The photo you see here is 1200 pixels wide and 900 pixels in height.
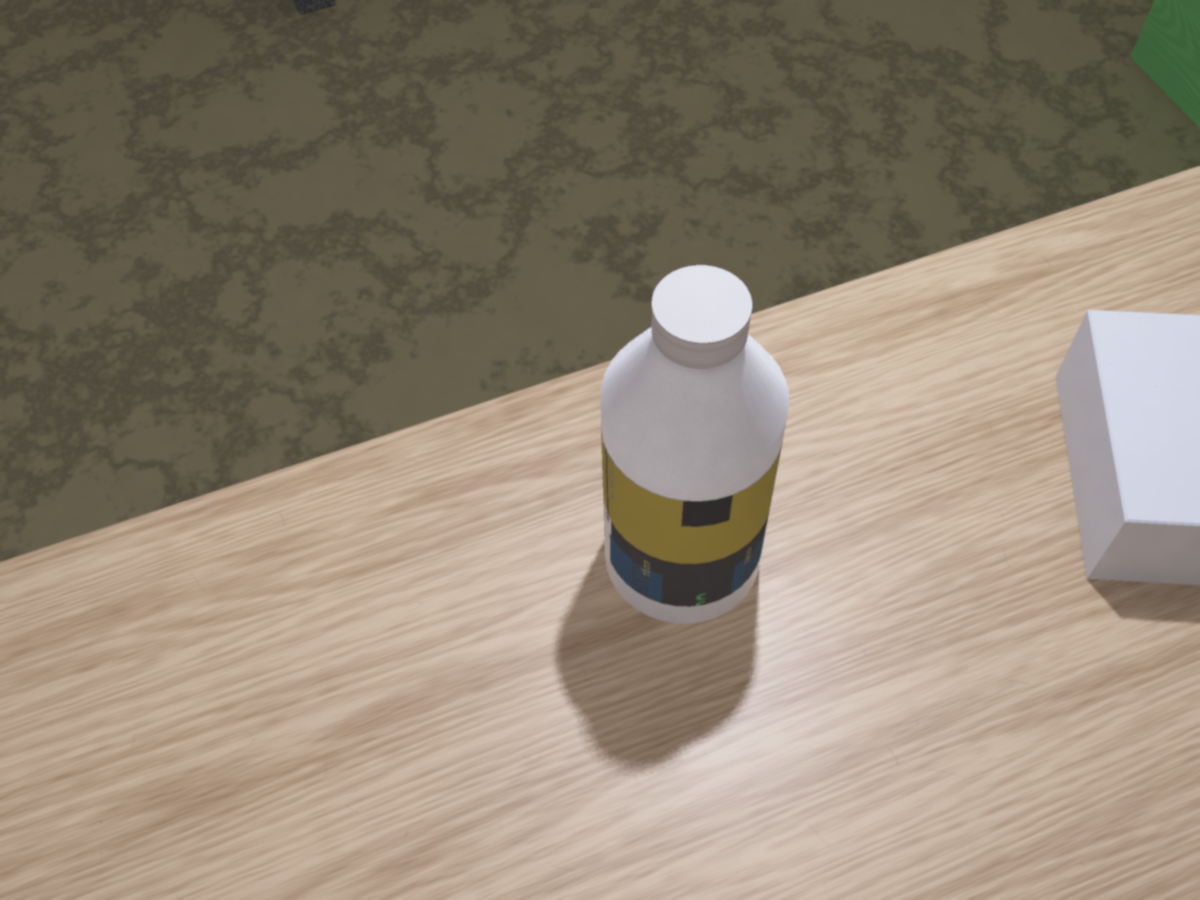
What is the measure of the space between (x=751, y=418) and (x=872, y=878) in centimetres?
17.1

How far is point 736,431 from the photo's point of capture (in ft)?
1.29

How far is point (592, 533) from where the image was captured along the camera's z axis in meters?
0.51

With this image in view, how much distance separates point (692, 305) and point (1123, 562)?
0.734ft

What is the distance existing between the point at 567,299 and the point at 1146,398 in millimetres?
1212

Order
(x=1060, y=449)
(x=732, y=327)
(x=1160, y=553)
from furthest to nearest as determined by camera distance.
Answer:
(x=1060, y=449) → (x=1160, y=553) → (x=732, y=327)

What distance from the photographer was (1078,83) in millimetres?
1870

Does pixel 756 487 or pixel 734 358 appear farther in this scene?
pixel 756 487

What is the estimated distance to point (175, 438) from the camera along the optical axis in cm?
154.4

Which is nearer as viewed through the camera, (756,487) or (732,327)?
(732,327)

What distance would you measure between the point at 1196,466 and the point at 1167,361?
5.0 centimetres

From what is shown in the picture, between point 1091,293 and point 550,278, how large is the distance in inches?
45.31

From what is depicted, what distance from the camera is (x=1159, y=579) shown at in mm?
491

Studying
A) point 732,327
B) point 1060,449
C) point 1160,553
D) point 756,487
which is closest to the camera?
point 732,327

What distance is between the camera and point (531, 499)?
0.52 m

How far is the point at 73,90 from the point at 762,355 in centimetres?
180.4

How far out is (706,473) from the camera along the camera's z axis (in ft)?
1.30

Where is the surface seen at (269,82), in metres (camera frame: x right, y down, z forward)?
(-0.506, -0.563, 1.903)

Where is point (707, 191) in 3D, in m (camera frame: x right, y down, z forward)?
(0.152, -0.366, 1.761)

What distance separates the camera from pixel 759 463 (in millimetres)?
404

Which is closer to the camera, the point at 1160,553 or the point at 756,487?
the point at 756,487

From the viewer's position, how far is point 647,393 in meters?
0.39

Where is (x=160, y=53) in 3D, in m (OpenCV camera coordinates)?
(-0.688, -0.621, 1.945)
